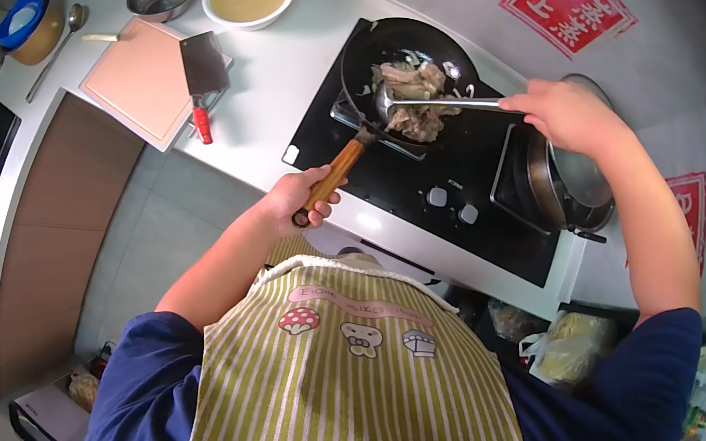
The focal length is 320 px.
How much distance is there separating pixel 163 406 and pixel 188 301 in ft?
0.60

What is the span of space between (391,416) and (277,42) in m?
0.78

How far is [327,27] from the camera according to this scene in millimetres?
706

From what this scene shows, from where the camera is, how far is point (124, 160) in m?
1.22

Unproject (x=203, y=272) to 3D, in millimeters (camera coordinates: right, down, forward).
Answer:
(-193, 71, 380)

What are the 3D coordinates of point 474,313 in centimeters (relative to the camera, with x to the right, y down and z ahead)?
(54.6, 41.8, 130.9)

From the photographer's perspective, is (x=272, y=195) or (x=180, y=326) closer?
(x=180, y=326)

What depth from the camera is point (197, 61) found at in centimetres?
60.5

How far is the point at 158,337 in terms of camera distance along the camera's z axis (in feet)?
0.97

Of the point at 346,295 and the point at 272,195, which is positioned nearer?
the point at 346,295

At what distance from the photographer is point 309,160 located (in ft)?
2.30

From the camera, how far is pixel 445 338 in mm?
305

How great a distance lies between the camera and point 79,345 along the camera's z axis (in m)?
1.12

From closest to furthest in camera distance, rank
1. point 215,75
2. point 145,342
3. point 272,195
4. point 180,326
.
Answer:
point 145,342, point 180,326, point 272,195, point 215,75

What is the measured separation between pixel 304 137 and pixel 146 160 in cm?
110.7

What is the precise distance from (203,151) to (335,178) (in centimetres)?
35.2

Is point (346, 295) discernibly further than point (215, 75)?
No

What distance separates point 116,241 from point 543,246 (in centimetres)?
175.7

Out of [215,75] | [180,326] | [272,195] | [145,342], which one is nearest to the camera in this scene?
[145,342]

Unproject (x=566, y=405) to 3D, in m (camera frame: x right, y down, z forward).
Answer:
(0.188, 0.162, 0.195)

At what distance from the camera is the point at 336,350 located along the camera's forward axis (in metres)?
0.26

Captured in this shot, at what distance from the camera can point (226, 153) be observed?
64.9 centimetres

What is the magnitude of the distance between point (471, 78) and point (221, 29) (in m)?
0.61
